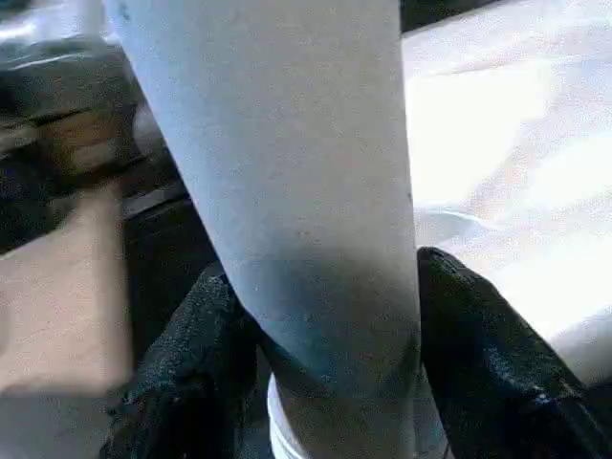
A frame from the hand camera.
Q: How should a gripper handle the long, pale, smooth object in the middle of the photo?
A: Grip it evenly from both sides with moderate pressure so it doesn't slip or get dented.
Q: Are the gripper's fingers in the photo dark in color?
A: Yes, they are dark.
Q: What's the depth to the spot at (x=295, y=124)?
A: 5 centimetres
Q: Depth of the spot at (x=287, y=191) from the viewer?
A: 6 centimetres
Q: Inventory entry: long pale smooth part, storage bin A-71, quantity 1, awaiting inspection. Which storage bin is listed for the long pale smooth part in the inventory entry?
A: Bin A-71
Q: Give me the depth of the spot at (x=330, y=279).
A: 7 centimetres
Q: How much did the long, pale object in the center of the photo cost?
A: The photo doesn't show a price, so I can't tell what it cost.
